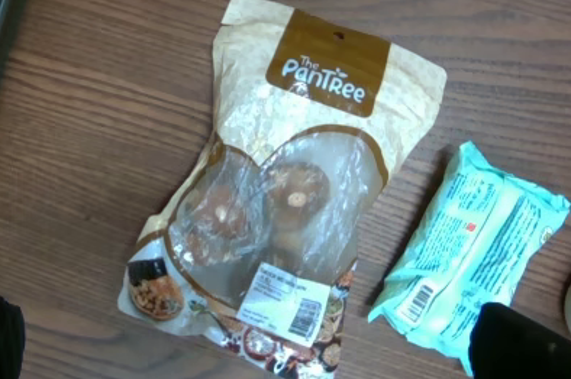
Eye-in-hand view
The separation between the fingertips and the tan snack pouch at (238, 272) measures 192mm.
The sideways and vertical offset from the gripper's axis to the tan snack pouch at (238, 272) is 2mm left and 115mm down.
